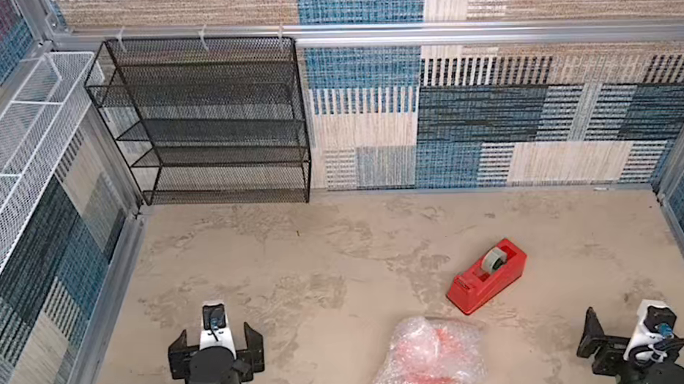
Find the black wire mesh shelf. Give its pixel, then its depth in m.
(203, 121), 1.118 m
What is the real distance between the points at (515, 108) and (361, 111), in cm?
30.9
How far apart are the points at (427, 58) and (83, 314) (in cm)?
81.7
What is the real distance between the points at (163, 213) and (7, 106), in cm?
42.4
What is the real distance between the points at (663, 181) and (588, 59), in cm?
37.9
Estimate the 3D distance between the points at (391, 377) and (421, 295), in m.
0.218
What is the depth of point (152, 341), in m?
1.021
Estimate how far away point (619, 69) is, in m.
1.049
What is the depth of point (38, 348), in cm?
91.8
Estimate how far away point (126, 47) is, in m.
0.944
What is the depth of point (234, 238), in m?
1.164
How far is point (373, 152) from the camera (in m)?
1.189
